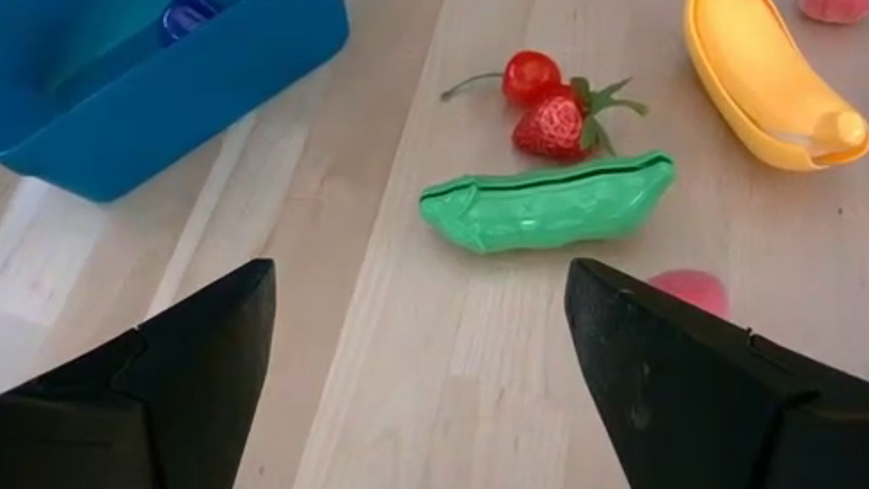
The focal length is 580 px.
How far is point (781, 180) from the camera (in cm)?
22.0
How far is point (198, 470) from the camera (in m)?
0.07
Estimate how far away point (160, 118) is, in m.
0.27
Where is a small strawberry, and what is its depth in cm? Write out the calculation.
Position in the image: (560, 132)
Edges: (558, 93), (596, 147)
Size in the image = √((596 − 558)² + (147 − 93)²) = 66 px
Actual size ≈ 2.7 cm
Depth = focal length × actual size / size in the image = 580 × 2.7 / 66 = 23.7 cm
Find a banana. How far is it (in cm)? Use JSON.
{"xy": [797, 123], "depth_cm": 19.5}
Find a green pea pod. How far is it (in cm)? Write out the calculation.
Position in the image: (544, 208)
Edges: (428, 222), (663, 191)
Size in the image = √((663 − 428)² + (222 − 191)²) = 237 px
Actual size ≈ 8.4 cm
Depth = focal length × actual size / size in the image = 580 × 8.4 / 237 = 20.6 cm
